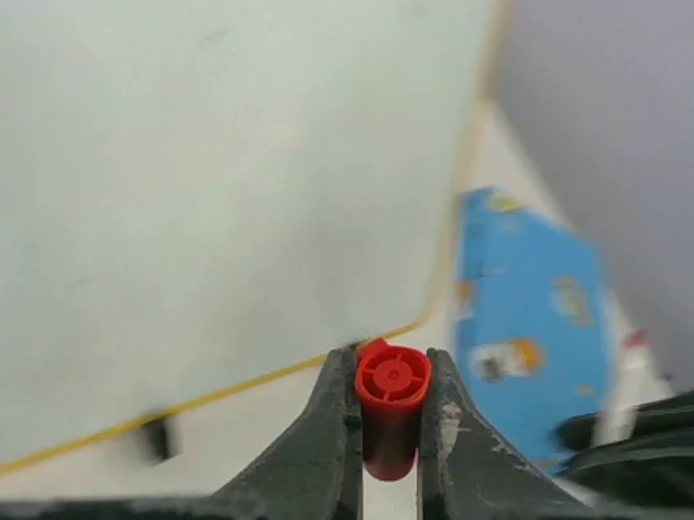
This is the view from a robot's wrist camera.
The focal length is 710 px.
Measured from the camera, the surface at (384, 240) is 51.3cm away.
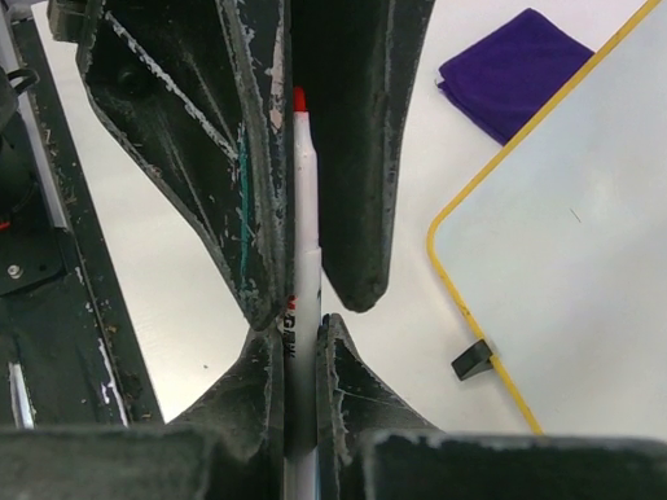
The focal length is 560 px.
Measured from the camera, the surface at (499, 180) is 39.6cm away.
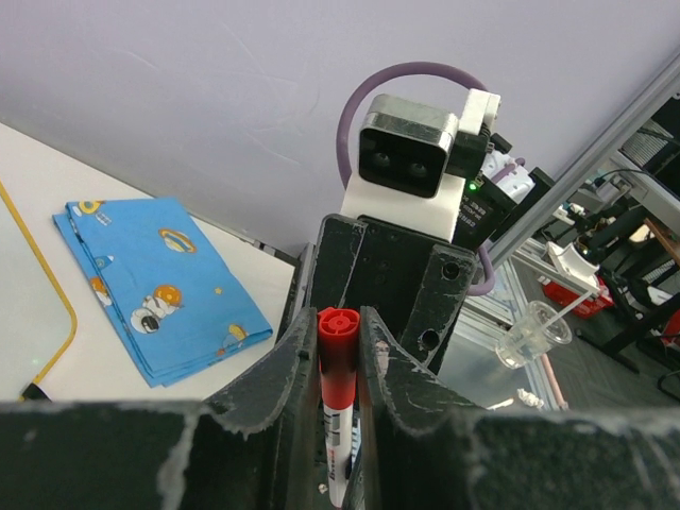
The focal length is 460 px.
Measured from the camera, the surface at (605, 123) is 69.2cm away.
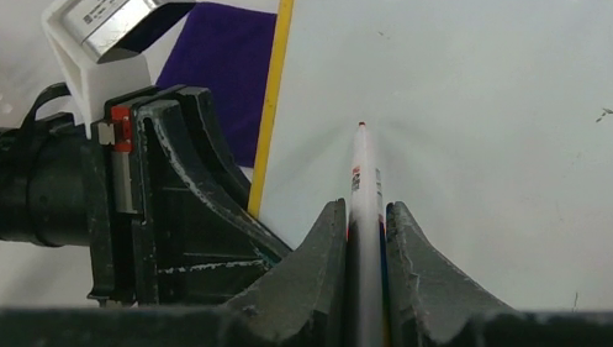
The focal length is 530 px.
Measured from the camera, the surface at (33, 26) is 52.8cm away.
